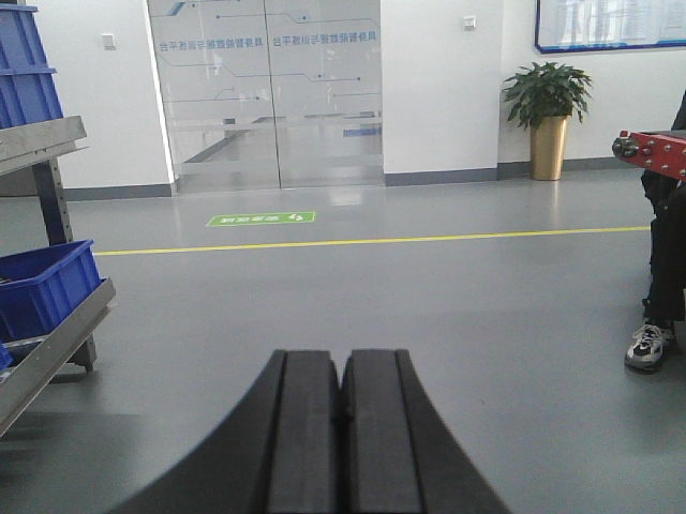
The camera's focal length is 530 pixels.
Question: Of pixel (415, 241) and pixel (95, 338), which is a longer way from the camera?
Answer: Pixel (415, 241).

Question: Which is nearer in depth, pixel (579, 104) or pixel (645, 357)?
Answer: Pixel (645, 357).

Question: Which is nearest the camera out of pixel (434, 91) and pixel (586, 289)?
Answer: Pixel (586, 289).

Question: Find the distance between pixel (400, 245) and the camera. Give it in metres.
Answer: 2.9 m.

